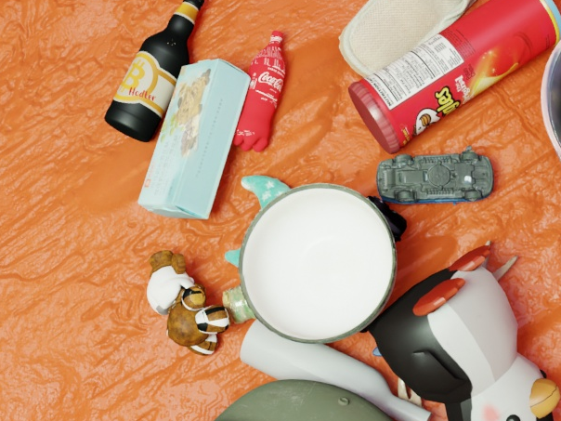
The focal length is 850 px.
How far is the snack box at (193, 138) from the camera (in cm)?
93.9
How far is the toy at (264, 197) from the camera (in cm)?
92.5
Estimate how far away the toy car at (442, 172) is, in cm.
88.9
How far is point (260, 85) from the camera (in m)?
0.937
